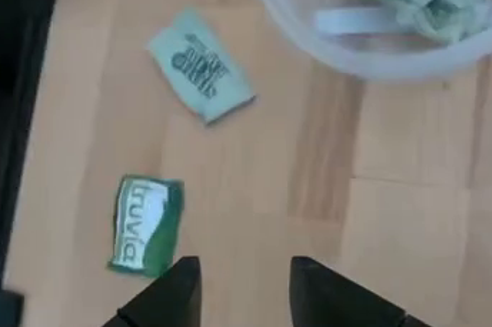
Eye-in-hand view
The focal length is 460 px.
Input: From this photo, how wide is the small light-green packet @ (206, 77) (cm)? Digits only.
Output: 3.2
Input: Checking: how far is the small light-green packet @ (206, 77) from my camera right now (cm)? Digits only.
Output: 23.1
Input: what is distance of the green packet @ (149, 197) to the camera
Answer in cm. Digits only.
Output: 23.3
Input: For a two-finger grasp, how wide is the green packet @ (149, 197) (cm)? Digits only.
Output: 3.4
